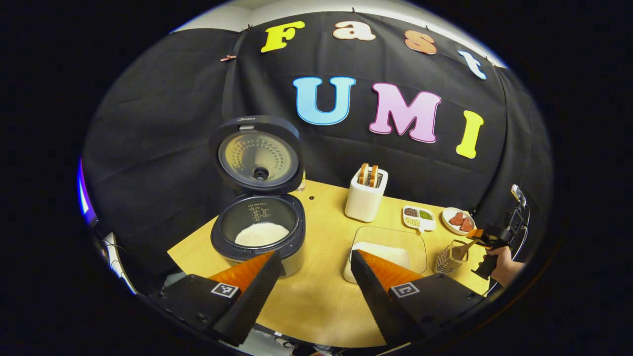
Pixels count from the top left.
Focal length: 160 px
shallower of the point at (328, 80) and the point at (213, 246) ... the point at (213, 246)
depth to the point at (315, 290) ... 31.0 cm
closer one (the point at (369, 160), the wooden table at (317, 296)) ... the wooden table at (317, 296)
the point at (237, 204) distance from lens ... 40.9 cm
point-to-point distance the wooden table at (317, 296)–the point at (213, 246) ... 28.3 cm
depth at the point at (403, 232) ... 50.0 cm
